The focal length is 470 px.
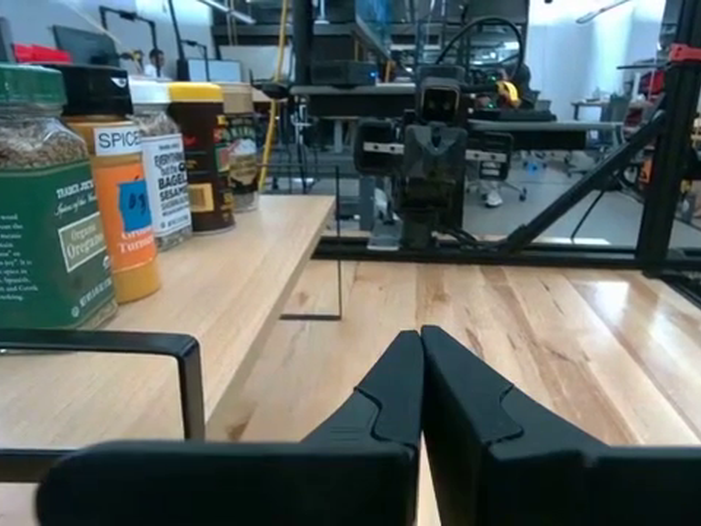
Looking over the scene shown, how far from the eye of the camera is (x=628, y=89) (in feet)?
15.89

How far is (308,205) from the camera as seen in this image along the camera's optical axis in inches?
18.40

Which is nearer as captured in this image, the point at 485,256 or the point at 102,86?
the point at 102,86

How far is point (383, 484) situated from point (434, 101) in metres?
0.58

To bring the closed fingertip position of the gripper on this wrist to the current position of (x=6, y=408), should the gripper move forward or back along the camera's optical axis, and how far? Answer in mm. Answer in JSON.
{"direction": "forward", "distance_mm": 57}

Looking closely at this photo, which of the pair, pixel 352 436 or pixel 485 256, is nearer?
pixel 352 436

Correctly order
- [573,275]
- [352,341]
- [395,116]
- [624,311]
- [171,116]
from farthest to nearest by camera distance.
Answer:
1. [395,116]
2. [573,275]
3. [624,311]
4. [352,341]
5. [171,116]

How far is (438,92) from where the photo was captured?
22.09 inches

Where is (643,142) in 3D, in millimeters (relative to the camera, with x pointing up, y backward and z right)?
(175, -658, 425)

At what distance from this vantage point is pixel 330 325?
21.64 inches

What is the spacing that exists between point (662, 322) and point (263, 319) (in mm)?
525

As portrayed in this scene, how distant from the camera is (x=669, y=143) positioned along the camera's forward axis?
25.43 inches

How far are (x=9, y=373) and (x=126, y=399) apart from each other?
54 millimetres

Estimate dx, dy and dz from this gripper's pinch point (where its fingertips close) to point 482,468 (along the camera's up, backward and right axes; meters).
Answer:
(-0.006, 0.049, 0.000)

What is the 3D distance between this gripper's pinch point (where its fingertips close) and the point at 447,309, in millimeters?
494

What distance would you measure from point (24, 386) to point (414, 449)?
6.91 inches

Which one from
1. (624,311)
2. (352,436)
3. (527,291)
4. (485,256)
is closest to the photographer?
(352,436)

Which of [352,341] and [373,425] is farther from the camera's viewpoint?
[352,341]

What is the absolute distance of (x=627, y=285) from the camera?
655mm

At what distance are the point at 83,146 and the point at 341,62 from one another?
3.350 feet

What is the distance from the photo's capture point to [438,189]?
715 millimetres

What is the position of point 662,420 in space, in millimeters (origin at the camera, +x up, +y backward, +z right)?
(-130, -371, 258)

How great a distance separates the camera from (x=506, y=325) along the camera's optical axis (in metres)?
0.54

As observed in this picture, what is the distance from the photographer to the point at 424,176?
55.5 cm

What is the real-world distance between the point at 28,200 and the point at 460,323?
0.46 m

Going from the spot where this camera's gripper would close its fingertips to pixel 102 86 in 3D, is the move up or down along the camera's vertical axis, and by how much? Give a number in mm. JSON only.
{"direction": "up", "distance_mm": 98}

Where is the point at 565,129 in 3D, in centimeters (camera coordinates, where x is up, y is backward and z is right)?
(33.7, -116.1, 54.4)
